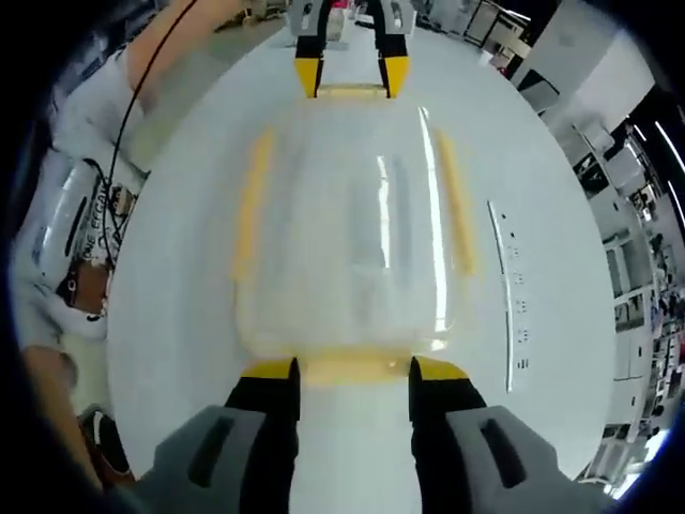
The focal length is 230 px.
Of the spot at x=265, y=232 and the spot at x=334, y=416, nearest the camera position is the spot at x=334, y=416.
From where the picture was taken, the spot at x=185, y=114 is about 30 cm away.
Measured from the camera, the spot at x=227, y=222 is 24 cm away.
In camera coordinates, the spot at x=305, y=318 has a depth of 21 cm.
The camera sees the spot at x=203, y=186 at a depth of 25 cm.
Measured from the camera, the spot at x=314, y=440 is 18 cm away.
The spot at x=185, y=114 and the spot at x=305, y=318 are 49 cm apart.
